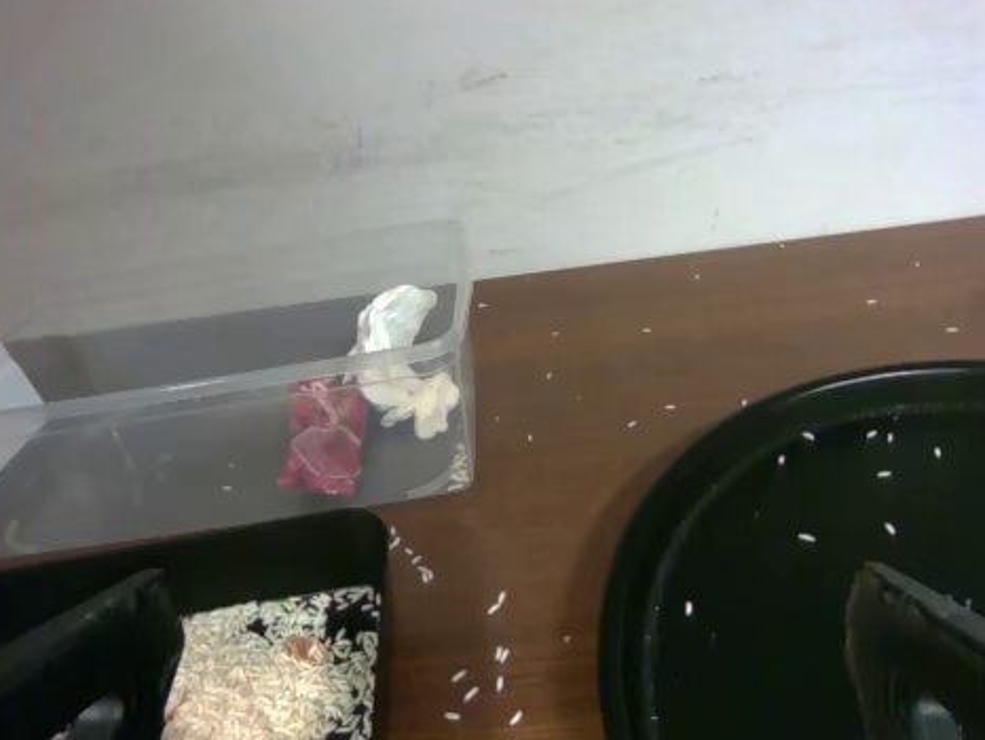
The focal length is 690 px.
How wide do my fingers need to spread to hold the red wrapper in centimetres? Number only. 3.4
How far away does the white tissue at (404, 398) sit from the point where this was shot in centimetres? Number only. 32.9
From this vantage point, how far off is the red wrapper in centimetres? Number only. 32.6
